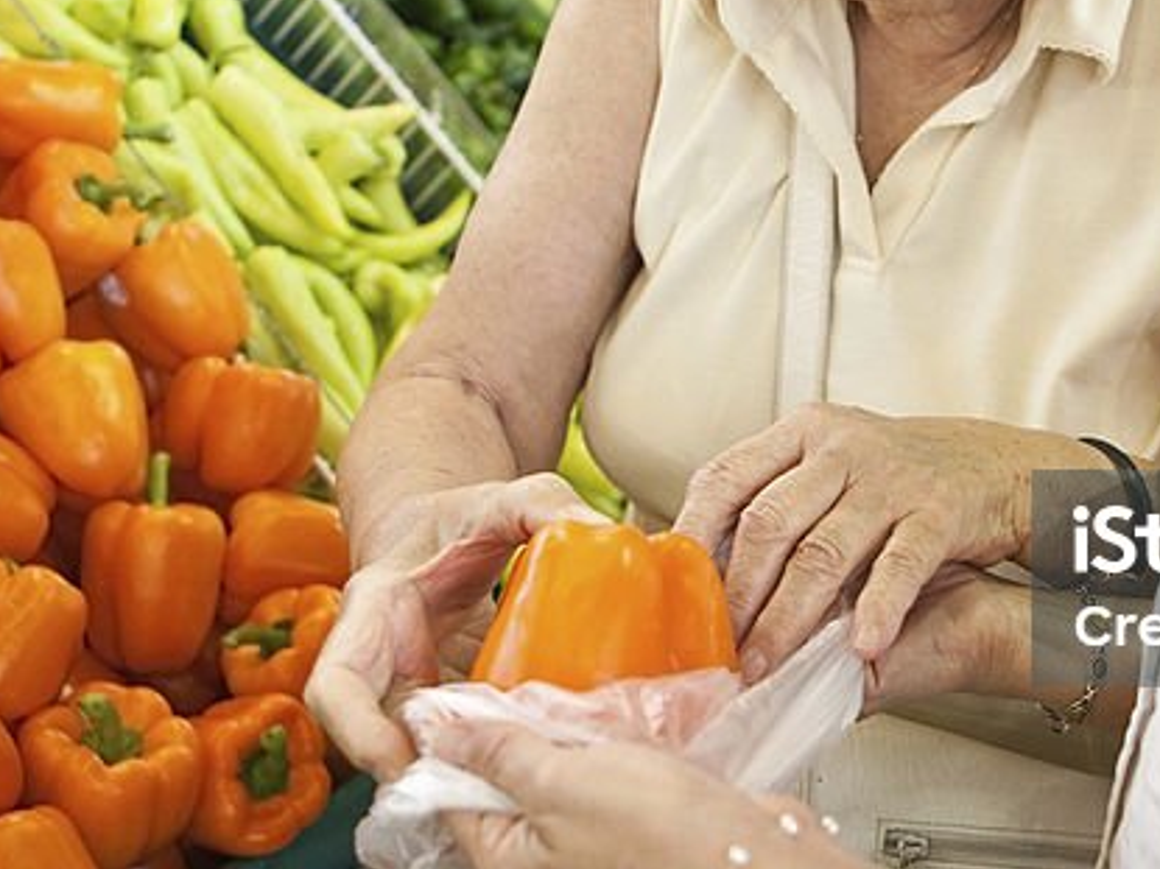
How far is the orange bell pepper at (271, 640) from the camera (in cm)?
230.9
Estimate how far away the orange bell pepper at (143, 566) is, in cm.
231.3
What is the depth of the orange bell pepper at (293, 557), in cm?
241.0
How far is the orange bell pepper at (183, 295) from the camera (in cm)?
253.3
